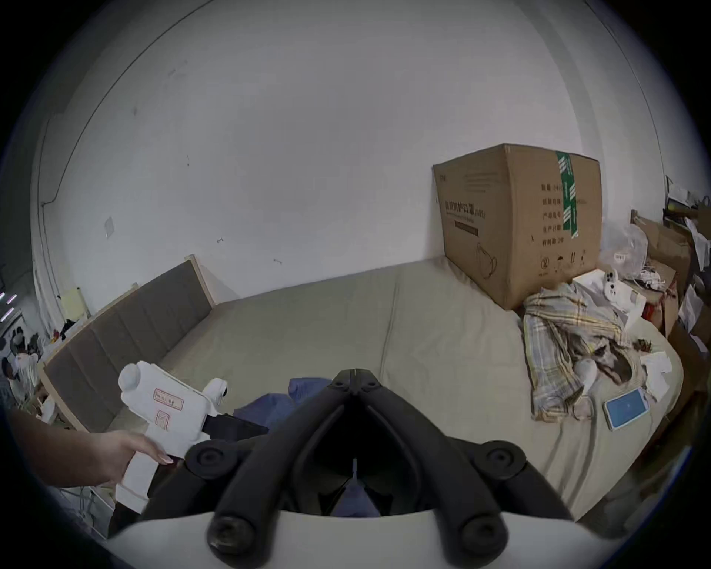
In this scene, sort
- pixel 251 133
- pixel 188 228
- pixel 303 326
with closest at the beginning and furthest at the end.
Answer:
1. pixel 303 326
2. pixel 251 133
3. pixel 188 228

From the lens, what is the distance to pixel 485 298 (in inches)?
25.33

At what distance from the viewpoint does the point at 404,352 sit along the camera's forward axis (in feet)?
1.703

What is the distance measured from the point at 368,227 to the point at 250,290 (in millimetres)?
808

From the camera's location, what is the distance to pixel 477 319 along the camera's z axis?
1.814 feet

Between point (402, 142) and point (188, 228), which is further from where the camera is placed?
point (188, 228)

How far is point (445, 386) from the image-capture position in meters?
0.390

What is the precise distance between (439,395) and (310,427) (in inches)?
15.97

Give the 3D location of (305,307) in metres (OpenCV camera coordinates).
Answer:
(-0.218, 0.099, 0.893)

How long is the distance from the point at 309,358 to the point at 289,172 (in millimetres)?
891

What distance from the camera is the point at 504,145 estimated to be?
37.2cm

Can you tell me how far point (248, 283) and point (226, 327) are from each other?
374 millimetres

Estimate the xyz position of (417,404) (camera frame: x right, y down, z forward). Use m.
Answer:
(0.125, 0.242, 0.370)

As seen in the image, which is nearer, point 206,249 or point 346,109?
point 346,109

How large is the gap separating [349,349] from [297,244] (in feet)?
2.362

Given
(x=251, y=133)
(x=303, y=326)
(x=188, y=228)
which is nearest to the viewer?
(x=303, y=326)

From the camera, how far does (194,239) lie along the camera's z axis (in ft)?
3.497

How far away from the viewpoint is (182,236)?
1.055m

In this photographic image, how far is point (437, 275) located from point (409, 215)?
0.364 m

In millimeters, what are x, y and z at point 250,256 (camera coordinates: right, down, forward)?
(-607, -167, 1118)

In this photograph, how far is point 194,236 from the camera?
1059 millimetres

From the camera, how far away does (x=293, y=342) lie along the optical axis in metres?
0.667
